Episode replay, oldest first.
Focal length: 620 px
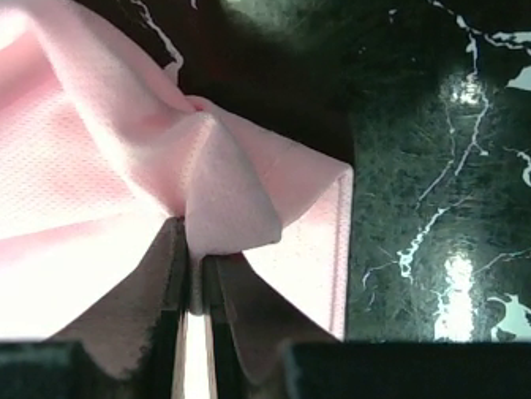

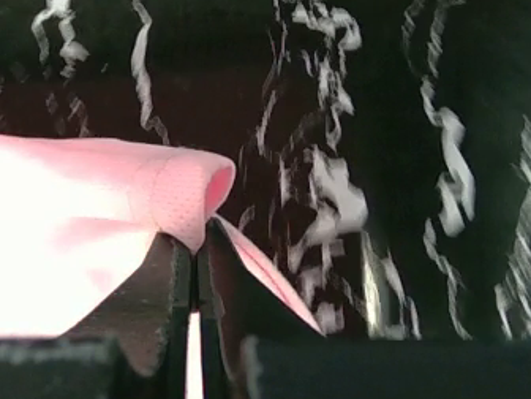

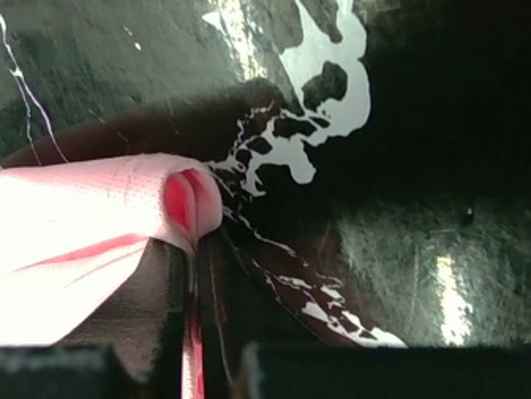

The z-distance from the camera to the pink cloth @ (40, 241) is 7 in.
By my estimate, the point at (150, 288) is 4 in from the camera.
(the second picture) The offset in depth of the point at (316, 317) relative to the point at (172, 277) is 8 in.
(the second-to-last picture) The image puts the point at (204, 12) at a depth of 11 in.
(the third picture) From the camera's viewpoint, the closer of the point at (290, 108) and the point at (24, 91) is the point at (290, 108).
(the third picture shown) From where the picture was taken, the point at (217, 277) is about 4 in away.
